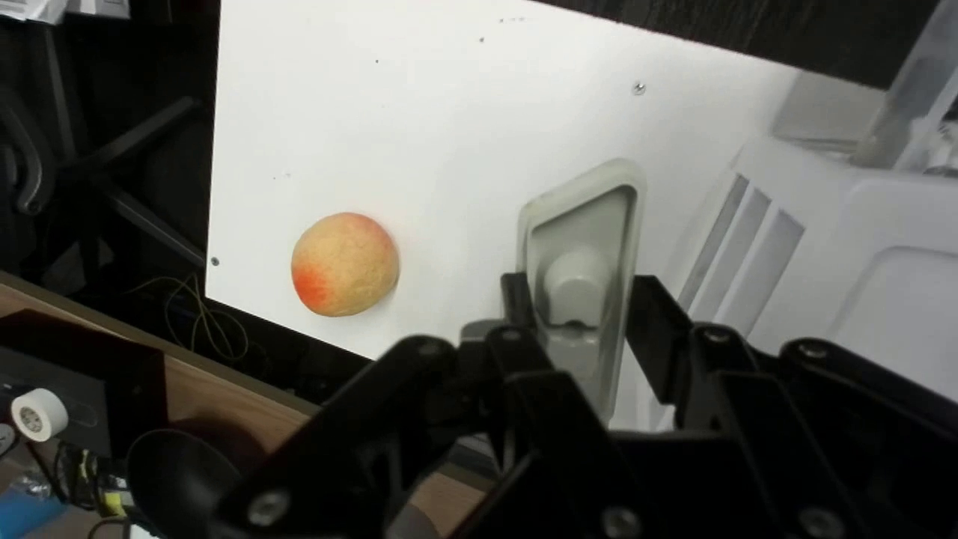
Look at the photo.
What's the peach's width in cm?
7.4
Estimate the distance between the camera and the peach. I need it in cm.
36.7
